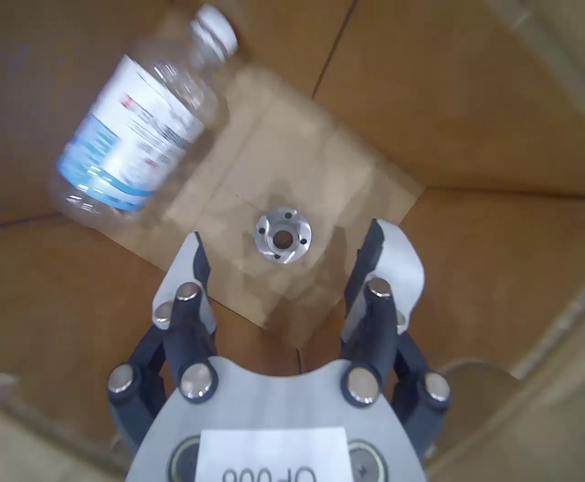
measured depth of the cardboard box seen at 456,114 (inches): 4
farther of the point at 437,309 and the point at 370,178: point at 370,178
distance from camera to the metal flange seen at 283,238 (inches): 8
depth reading for the point at 162,269 (inches): 9
